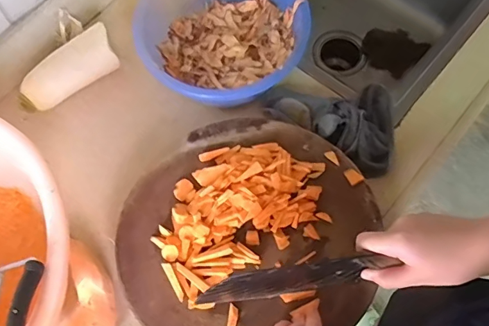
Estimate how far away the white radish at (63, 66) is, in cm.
60.2
